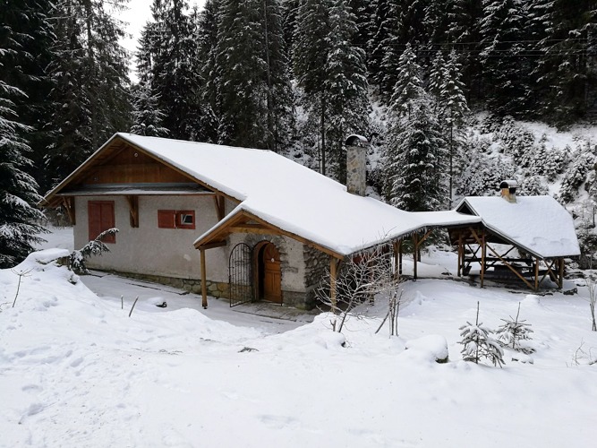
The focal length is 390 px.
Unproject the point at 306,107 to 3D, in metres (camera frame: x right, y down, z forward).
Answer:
(0.59, -8.45, 28.75)

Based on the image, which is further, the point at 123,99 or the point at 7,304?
the point at 123,99

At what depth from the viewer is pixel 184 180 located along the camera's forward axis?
1297 cm

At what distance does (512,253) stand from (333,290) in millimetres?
19362

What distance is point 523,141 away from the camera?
29078 mm

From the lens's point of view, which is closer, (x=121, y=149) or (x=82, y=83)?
(x=121, y=149)

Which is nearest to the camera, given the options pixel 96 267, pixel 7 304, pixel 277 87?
pixel 7 304

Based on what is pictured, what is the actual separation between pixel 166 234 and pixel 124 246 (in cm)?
212

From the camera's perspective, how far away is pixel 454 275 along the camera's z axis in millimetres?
19078

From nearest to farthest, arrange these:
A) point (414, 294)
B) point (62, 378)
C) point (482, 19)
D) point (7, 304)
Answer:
point (62, 378) → point (7, 304) → point (414, 294) → point (482, 19)

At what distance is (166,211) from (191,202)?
47.5 inches

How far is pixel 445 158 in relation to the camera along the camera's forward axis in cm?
2556

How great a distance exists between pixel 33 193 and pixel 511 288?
18.2 m

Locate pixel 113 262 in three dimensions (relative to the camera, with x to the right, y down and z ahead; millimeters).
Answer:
(-7123, 1462, 15164)

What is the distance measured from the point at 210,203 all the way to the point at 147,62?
27.6 m

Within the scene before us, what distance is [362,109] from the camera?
1061 inches

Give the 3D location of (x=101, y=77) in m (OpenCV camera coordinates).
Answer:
(-10.35, -7.69, 20.73)

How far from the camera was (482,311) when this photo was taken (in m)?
11.1

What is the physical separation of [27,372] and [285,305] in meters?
7.55

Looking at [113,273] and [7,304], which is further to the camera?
[113,273]

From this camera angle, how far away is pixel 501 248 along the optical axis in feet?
81.5

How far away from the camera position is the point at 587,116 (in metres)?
28.3

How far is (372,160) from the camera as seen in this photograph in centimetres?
3244
